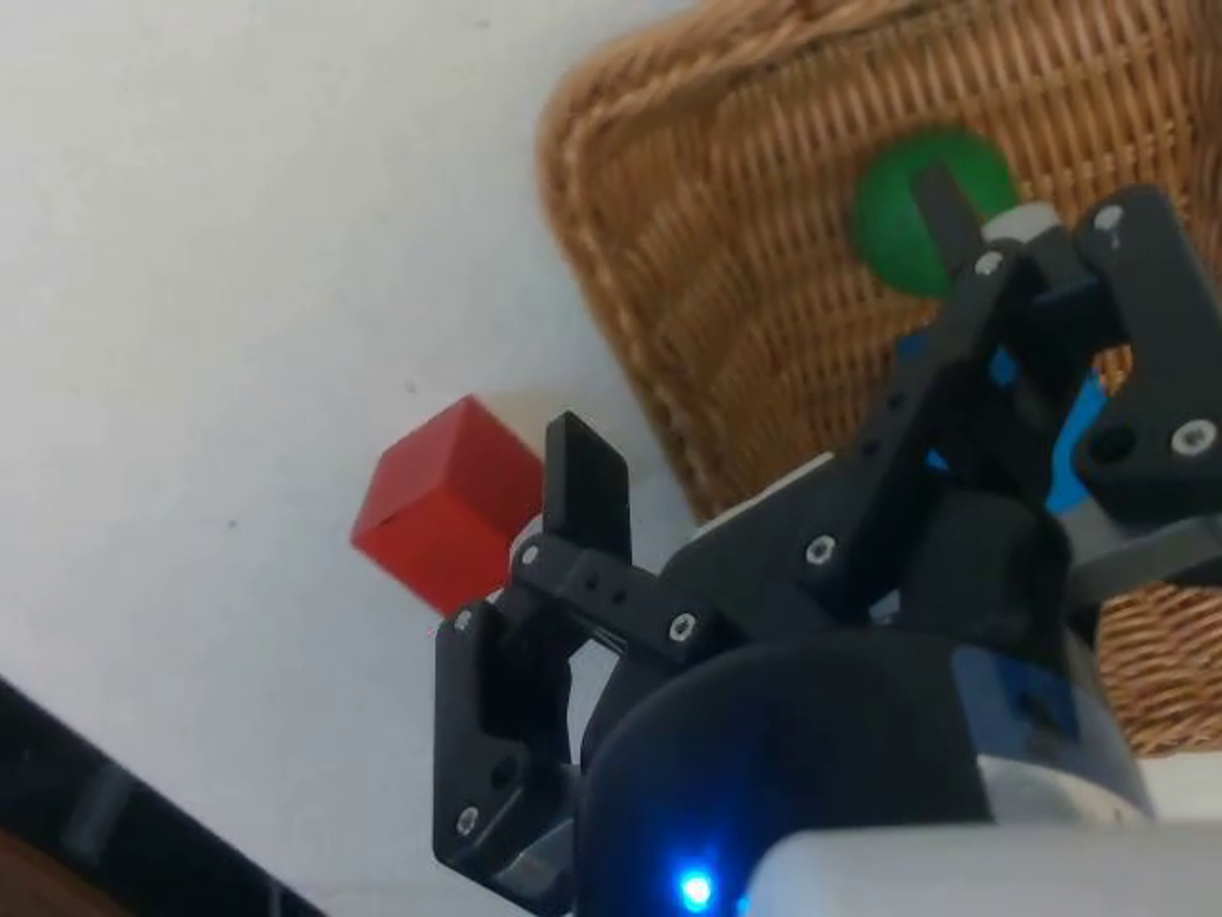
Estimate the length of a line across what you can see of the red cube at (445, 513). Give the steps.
Physical span ≈ 7.0 cm
Opposite edges: (396, 577), (513, 426)
Span in the image = √((513 - 396)² + (577 - 426)²) = 191 px
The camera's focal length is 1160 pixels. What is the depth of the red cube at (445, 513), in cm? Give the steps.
Depth = focal length × physical span / span in the image = 1160 × 7.0 / 191 = 42.5 cm
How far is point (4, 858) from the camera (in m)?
0.761
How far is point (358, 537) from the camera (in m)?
0.404
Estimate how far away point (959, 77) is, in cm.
31.0
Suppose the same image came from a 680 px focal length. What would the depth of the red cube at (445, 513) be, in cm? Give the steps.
Depth = focal length × physical span / span in the image = 680 × 7.0 / 191 = 24.9 cm
